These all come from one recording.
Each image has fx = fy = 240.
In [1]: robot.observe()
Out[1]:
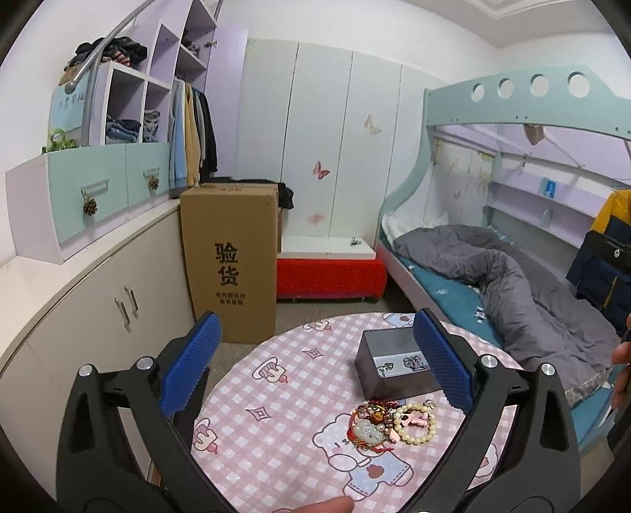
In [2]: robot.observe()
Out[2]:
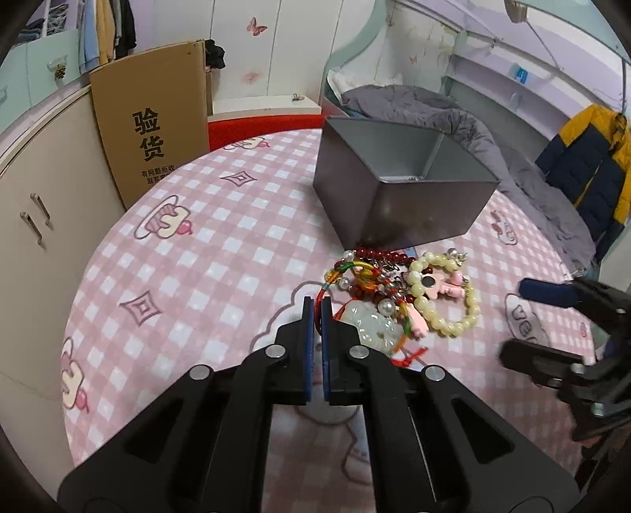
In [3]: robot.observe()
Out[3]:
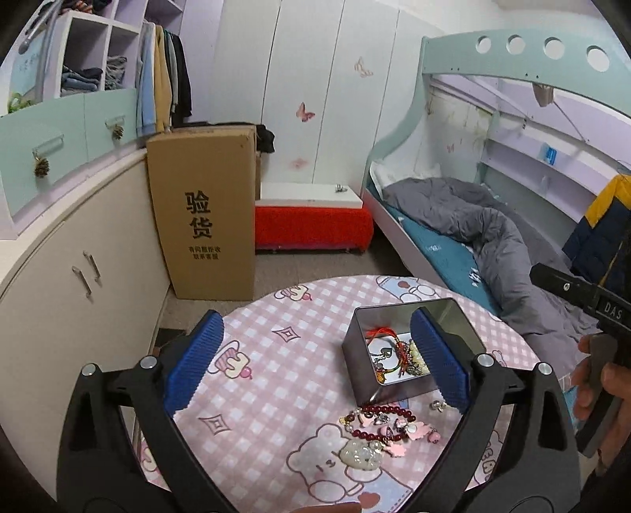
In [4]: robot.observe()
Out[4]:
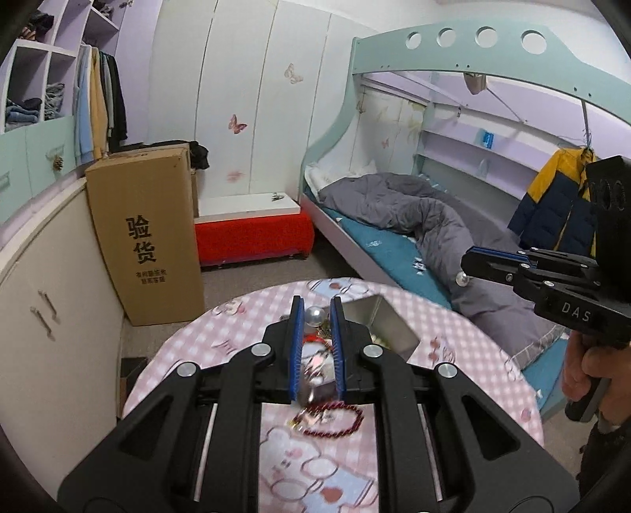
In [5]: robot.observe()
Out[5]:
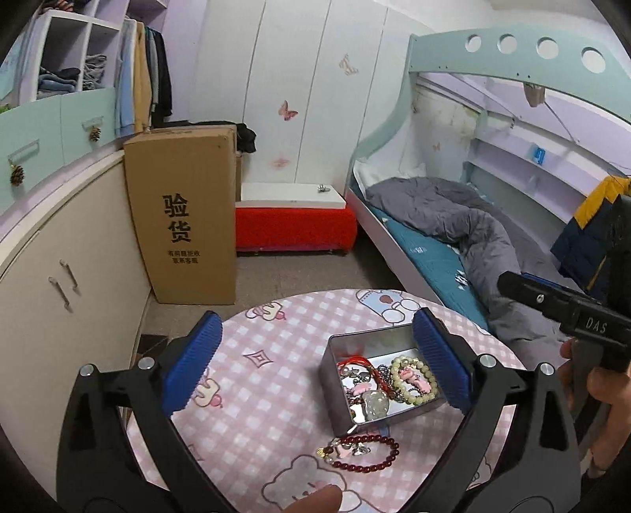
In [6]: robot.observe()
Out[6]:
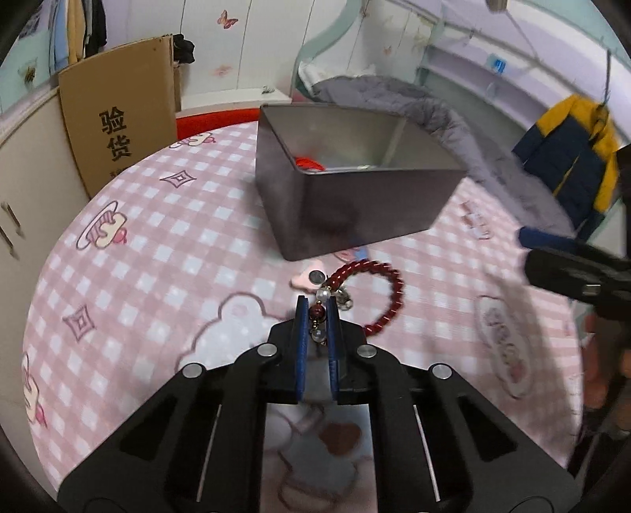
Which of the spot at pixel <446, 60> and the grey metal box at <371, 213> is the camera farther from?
the spot at pixel <446, 60>
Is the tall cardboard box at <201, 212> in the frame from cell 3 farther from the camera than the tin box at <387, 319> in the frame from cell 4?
yes
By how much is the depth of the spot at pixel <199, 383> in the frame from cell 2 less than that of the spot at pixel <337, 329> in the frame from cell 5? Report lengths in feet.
0.8 feet
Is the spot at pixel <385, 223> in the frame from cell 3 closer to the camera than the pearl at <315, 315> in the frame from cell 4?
no
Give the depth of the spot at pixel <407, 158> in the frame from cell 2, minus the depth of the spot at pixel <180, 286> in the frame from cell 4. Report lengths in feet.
-2.5 feet
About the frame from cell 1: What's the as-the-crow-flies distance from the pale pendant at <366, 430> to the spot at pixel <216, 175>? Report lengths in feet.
5.3 feet
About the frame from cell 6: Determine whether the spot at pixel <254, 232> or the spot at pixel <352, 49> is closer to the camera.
the spot at pixel <254, 232>
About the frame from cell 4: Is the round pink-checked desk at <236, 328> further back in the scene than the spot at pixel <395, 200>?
no
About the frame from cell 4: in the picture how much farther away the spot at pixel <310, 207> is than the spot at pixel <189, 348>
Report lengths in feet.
4.7 feet
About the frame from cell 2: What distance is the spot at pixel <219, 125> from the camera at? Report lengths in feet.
3.6 feet
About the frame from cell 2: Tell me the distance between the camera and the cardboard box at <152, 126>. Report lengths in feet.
2.2 feet
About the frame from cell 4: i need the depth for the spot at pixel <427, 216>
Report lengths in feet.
3.8 feet
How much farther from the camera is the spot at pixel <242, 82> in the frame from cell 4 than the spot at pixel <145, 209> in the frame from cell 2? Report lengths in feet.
3.5 feet
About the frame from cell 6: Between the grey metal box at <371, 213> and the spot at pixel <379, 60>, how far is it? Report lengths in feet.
6.6 feet
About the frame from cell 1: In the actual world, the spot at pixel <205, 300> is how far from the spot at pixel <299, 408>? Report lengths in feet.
3.4 feet
